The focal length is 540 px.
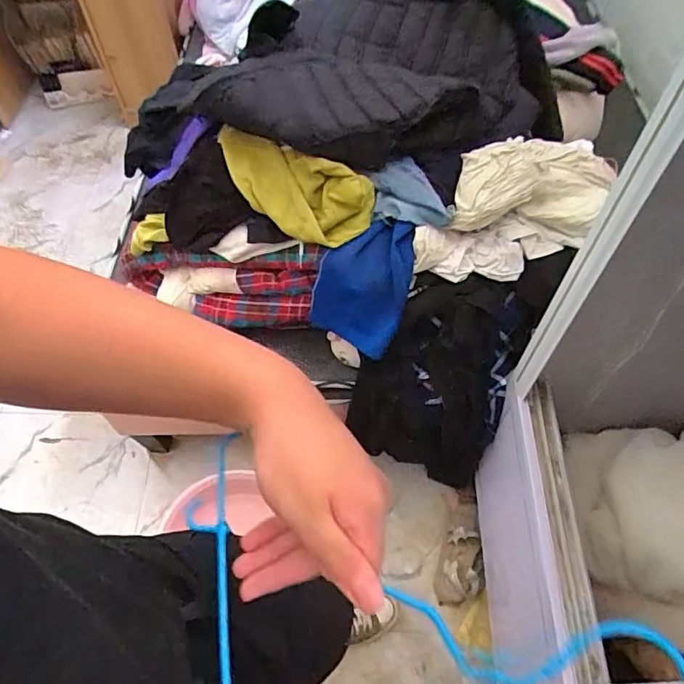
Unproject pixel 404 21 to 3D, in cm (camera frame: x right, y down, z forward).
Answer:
(12.4, -63.0, 106.1)

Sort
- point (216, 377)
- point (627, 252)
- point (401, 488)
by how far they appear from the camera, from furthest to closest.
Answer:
point (401, 488) → point (627, 252) → point (216, 377)

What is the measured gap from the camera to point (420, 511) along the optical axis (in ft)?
4.367

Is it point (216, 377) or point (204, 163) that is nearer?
point (216, 377)

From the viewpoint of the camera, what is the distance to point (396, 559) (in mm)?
1275

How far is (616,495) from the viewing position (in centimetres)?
97.5

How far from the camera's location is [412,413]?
3.627 ft

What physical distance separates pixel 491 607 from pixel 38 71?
2496 millimetres

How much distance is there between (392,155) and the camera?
97.1cm

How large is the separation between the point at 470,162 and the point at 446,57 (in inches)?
11.78

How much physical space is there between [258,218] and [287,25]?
375 mm

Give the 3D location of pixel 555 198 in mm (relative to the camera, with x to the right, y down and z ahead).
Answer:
(397, -267, 1005)

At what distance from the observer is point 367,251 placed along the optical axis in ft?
3.256

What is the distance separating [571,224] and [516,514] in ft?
2.435

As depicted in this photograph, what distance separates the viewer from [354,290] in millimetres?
1036

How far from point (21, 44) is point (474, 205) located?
207.5 cm

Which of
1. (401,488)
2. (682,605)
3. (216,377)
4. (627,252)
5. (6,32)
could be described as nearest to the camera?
(216,377)

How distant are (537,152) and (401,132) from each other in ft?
0.917

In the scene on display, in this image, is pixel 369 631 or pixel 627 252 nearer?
pixel 627 252

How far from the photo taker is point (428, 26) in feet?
3.548

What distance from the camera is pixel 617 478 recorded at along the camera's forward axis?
3.235 feet

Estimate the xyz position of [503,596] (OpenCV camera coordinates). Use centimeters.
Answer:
(39.5, 62.3, 132.0)

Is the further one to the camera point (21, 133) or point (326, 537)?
point (21, 133)
